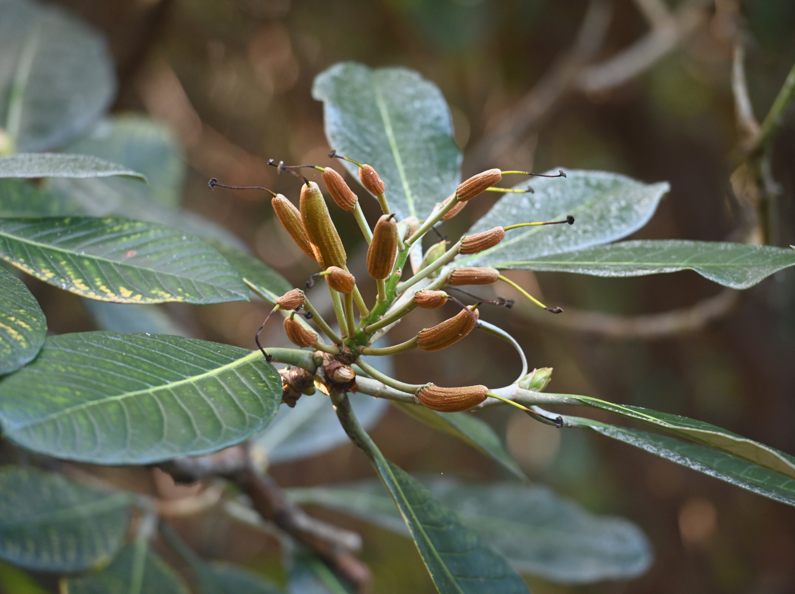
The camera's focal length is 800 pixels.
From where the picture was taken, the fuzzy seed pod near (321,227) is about 249 millimetres away.
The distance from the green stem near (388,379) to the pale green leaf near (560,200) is 130 millimetres.
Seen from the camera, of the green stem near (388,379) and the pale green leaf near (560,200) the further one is the pale green leaf.
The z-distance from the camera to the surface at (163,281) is 270 millimetres.
